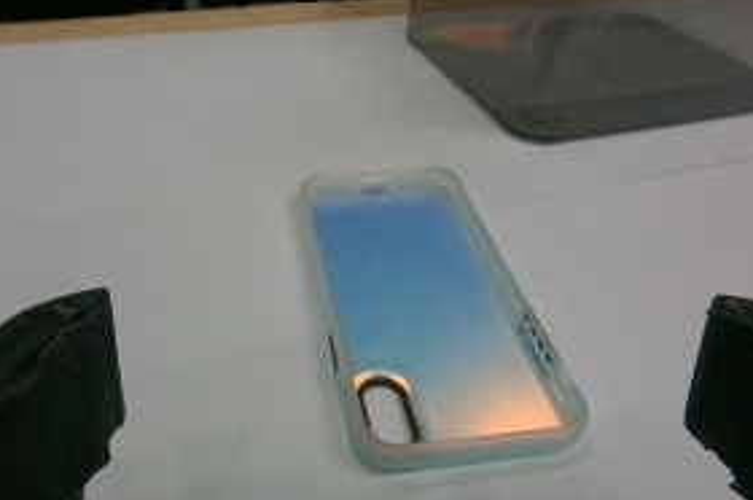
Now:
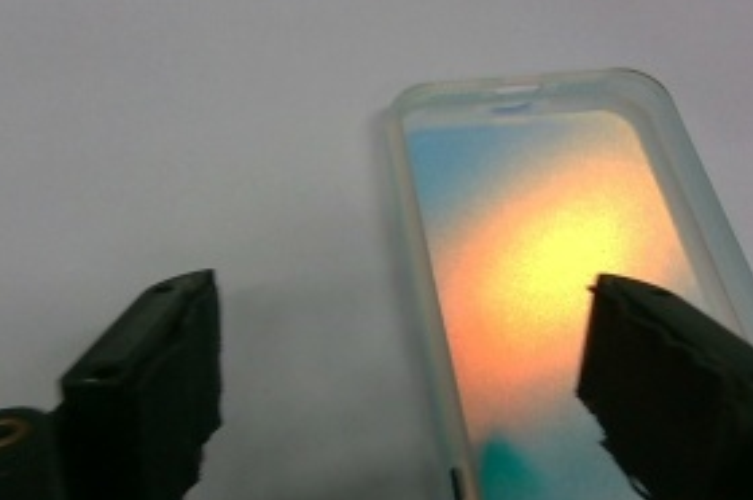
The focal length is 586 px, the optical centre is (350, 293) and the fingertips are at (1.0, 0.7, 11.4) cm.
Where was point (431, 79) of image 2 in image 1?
[321, 171]
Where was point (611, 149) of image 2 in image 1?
[431, 210]
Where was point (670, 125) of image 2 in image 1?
[462, 195]
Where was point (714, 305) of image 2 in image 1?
[488, 276]
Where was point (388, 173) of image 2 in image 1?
[300, 222]
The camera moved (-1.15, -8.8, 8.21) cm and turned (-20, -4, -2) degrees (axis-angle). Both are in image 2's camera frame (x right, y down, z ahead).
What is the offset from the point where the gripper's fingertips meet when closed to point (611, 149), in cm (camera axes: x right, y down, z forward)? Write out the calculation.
Same point in image 1: (431, 210)
Lens distortion: small
Without the rotation = (431, 210) rotated by (20, 4, 2) degrees = (493, -18)
Parallax in y = -18 - 149 = -167 px
Pixels from centre = -18 - 293 = -311 px
Depth = (focal length * move down - pixels from centre * move ahead) / parallax = (586 * (-8.8) - (-311) * 8.21) / (-167) = (-5156.8 - (-2553.31)) / (-167) = -2603.49 / (-167) = 15.6 cm
Right of the camera = (x - centre x) * depth / focal length = (611 - 350) * 15.6 / 586 = 6.9 cm
Down from the camera = (y - centre y) * depth / focal length = (149 - 293) * 15.6 / 586 = -3.8 cm
From the fingertips = (right, down, depth) - fingertips = (6.9, -3.8, 15.6) - (1.0, 0.7, 11.4) = (5.9, -4.5, 4.2) cm
Is that point where the fingertips would close? no
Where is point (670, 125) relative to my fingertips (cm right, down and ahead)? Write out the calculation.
Same point in image 1: (462, 195)
Lens distortion: small
Without the rotation = (462, 195) rotated by (20, 4, 2) degrees = (531, -37)
Parallax in y = -37 - 125 = -162 px
Pixels from centre = -37 - 293 = -330 px
Depth = (focal length * move down - pixels from centre * move ahead) / parallax = (586 * (-8.8) - (-330) * 8.21) / (-162) = (-5156.8 - (-2709.3)) / (-162) = -2447.5 / (-162) = 15.1 cm
Right of the camera = (x - centre x) * depth / focal length = (670 - 350) * 15.1 / 586 = 8.2 cm
Down from the camera = (y - centre y) * depth / focal length = (125 - 293) * 15.1 / 586 = -4.3 cm
From the fingertips = (right, down, depth) - fingertips = (8.2, -4.3, 15.1) - (1.0, 0.7, 11.4) = (7.2, -5.0, 3.7) cm
Is that point where the fingertips would close? no
